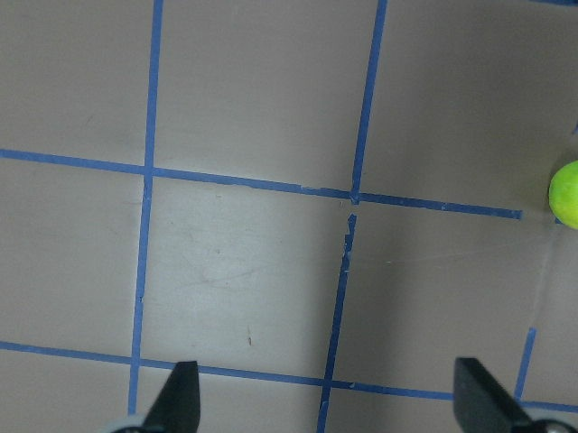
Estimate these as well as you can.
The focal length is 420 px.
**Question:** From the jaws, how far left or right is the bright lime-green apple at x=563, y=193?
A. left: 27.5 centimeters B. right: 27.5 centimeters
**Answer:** B

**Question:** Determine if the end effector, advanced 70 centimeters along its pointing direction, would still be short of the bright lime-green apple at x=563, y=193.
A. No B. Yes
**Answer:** A

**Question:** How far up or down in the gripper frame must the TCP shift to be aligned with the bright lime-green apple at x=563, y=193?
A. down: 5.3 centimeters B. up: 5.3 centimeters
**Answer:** B

